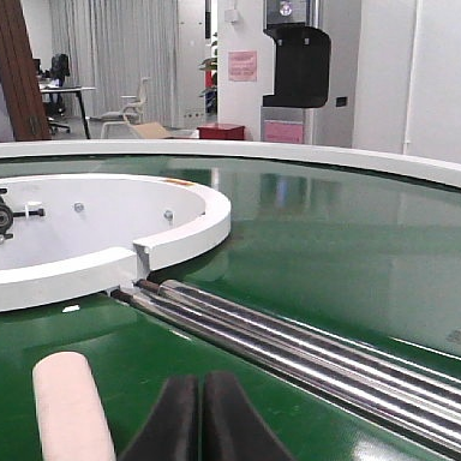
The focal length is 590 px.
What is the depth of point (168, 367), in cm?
51.7
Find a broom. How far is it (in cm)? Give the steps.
Pixel: (73, 426)
Opposite edges: (40, 439), (107, 420)
Size in pixels = √((107 − 40)² + (439 − 420)²) = 70 px
Real size ≈ 3.9 cm
Distance from the camera = focal length × real size / size in pixels = 590 × 3.9 / 70 = 32.9 cm
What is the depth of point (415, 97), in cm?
335.0
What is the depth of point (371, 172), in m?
1.34
